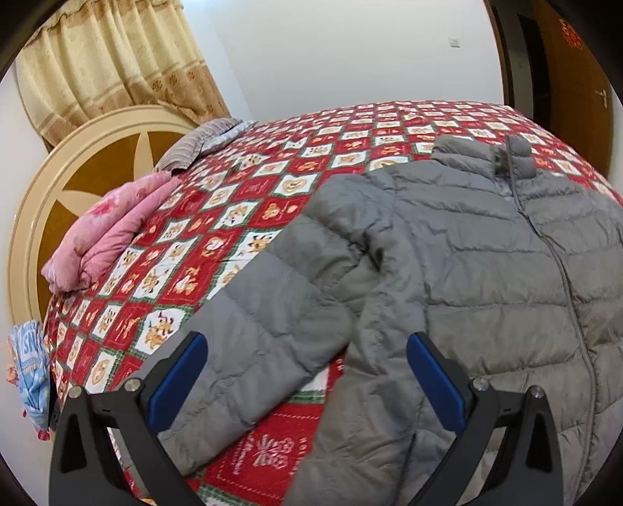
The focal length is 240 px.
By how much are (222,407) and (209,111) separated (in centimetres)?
189.6

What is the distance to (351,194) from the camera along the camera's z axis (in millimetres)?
270

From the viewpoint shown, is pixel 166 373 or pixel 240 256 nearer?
pixel 166 373

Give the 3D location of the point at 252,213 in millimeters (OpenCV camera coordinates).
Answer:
(-95, -97, 425)

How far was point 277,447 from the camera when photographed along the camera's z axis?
147mm

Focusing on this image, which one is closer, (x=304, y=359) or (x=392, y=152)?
(x=304, y=359)

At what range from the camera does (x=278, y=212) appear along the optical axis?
0.414 meters

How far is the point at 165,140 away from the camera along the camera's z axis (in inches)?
45.33

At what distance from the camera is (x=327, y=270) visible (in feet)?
0.763

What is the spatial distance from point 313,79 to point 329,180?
6.760ft

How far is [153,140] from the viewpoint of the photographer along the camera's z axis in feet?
3.512

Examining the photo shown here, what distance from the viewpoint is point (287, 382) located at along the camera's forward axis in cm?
17.6

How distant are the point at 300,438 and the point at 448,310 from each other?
0.494 ft

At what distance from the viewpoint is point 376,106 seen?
3.066ft

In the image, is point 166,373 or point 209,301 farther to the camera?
point 209,301

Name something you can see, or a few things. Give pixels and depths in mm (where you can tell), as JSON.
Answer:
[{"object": "red patterned quilt", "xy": [241, 202], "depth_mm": 473}, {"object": "pink folded blanket", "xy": [113, 229], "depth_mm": 519}, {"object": "striped pillow", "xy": [198, 144], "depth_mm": 1057}, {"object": "grey quilted puffer jacket", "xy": [486, 253], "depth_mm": 183}, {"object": "round headboard", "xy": [78, 186]}]

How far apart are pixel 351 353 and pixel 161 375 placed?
13.5cm

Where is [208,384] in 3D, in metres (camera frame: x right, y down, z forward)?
(-0.087, 0.108, 0.185)
